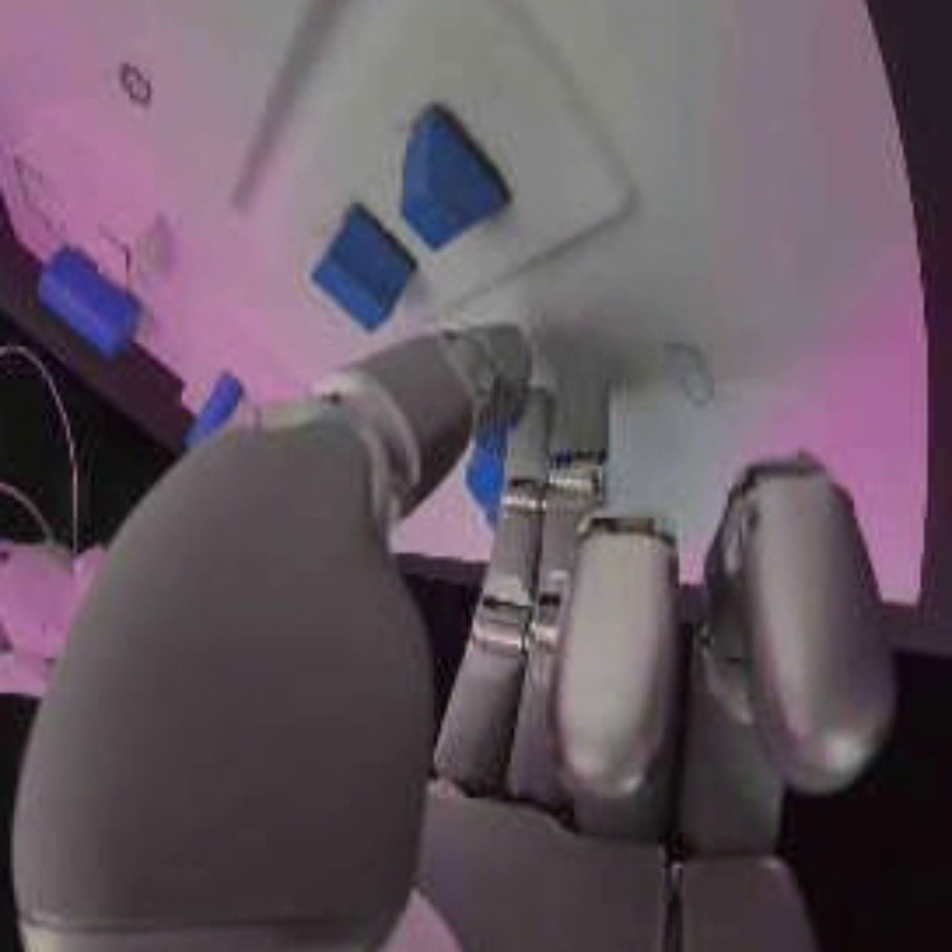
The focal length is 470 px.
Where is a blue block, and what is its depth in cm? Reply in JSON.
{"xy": [449, 187], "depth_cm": 8.3}
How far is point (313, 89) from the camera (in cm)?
9.8
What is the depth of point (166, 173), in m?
0.137
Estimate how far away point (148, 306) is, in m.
0.253
